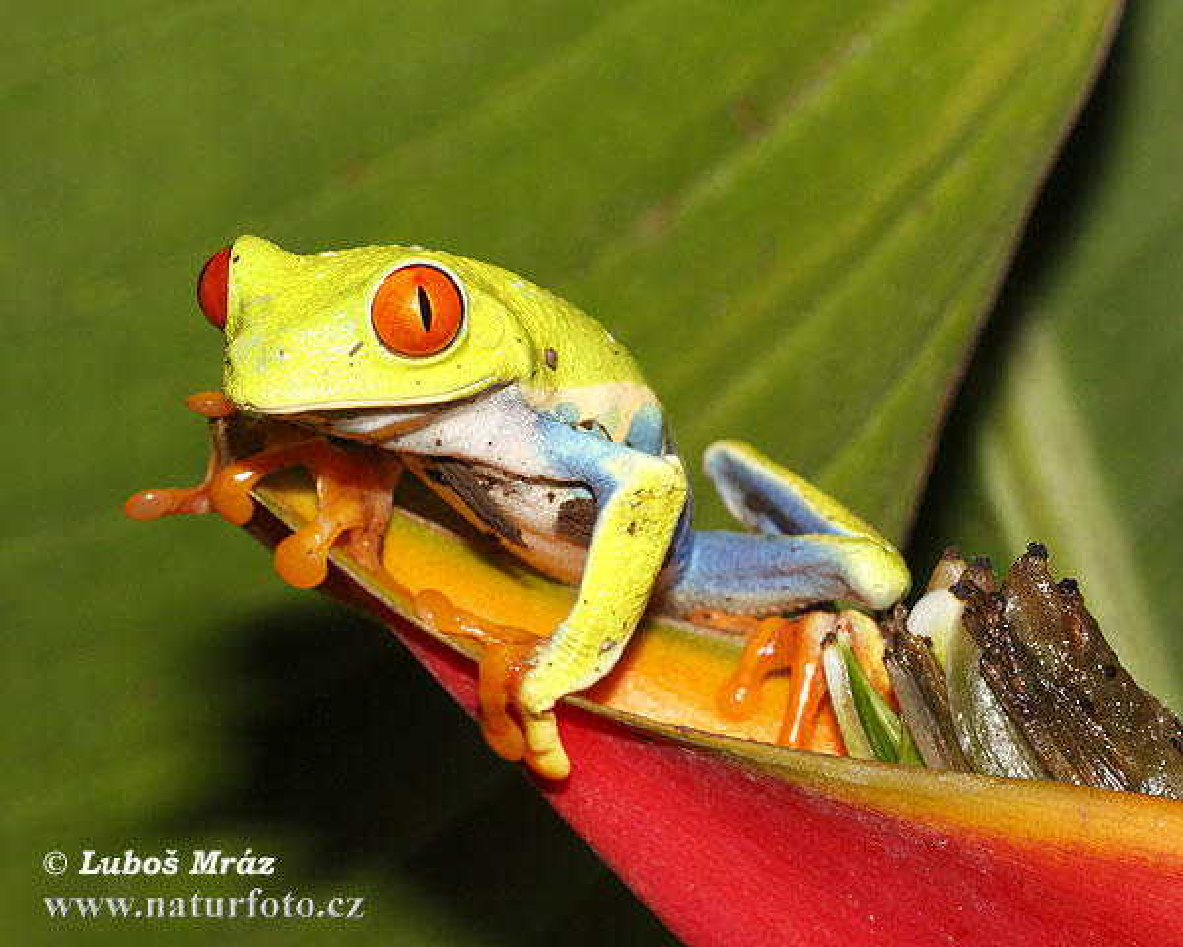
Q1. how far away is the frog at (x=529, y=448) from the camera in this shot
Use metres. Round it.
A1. 0.13 m

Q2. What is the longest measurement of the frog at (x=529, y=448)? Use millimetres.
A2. 52 mm

